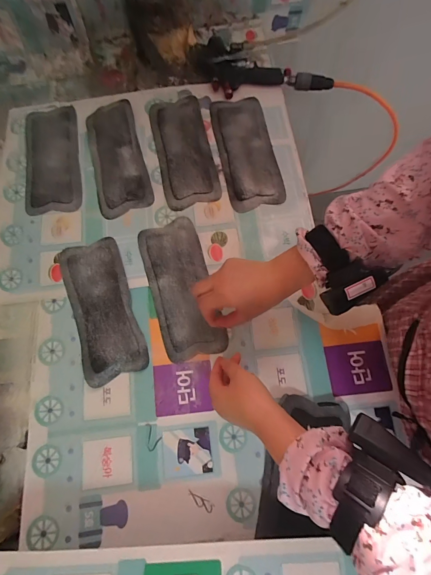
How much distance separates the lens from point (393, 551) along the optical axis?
204 mm

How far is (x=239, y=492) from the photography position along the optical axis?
40.5 cm

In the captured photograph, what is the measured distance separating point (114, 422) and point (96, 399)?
4.3 centimetres

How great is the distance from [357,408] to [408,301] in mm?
166

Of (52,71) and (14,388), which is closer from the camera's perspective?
(14,388)

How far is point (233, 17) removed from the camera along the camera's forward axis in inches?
23.57

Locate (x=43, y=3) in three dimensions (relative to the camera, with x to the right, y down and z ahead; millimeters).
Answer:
(-307, -504, 537)

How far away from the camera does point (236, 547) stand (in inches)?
13.55

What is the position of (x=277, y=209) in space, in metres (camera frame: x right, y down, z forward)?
(0.105, -0.132, 0.506)

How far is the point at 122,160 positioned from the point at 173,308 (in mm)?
278

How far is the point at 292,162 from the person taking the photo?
530 mm

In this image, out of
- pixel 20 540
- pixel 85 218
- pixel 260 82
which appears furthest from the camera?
pixel 260 82

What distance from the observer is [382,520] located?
0.215 m

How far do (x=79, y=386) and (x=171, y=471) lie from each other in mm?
179

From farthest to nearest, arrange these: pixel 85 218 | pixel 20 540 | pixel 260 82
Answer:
pixel 260 82
pixel 85 218
pixel 20 540

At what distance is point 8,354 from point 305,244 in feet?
1.479

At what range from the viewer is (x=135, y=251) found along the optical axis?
19.17 inches

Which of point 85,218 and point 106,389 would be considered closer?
point 106,389

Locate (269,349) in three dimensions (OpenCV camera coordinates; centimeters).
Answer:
(8.2, 9.5, 45.1)

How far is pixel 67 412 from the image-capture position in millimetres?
422

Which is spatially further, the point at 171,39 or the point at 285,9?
the point at 285,9

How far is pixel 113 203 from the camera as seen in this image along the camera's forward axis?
1.658ft

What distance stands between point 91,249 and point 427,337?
0.476m
